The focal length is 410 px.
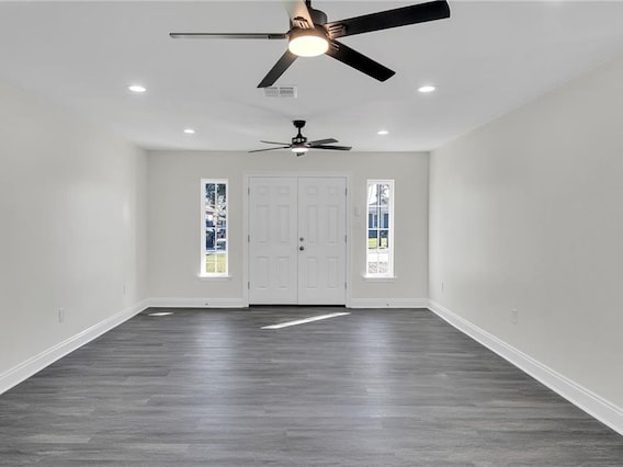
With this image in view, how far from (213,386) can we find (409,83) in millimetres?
2858

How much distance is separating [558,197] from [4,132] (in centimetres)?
437

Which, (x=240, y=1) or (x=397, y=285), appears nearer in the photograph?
(x=240, y=1)

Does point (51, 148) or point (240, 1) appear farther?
point (51, 148)

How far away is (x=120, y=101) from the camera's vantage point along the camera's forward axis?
3.64m

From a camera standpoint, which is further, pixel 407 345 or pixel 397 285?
pixel 397 285

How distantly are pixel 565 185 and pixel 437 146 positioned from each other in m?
2.81

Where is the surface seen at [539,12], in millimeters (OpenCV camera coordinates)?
(1176, -1144, 2176)

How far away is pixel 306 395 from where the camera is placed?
314cm

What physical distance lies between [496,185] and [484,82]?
4.65 ft

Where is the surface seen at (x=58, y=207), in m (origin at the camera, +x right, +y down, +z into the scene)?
(-2.40, -0.24, 3.84)

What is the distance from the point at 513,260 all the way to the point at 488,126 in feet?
4.91

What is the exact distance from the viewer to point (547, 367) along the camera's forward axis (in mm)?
3452

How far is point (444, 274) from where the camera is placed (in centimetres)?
583

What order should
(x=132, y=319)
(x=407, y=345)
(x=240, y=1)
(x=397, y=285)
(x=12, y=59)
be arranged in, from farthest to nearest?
(x=397, y=285) > (x=132, y=319) > (x=407, y=345) > (x=12, y=59) > (x=240, y=1)

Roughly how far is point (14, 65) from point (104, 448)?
2593 millimetres

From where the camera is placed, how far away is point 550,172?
3456 mm

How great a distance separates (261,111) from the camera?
13.1ft

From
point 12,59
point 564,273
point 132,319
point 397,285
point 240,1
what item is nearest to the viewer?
point 240,1

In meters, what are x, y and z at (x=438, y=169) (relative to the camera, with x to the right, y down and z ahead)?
(1.84, -0.94, 6.08)

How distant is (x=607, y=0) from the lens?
2.07 meters

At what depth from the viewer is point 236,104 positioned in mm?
3765

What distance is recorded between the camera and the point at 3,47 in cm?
250
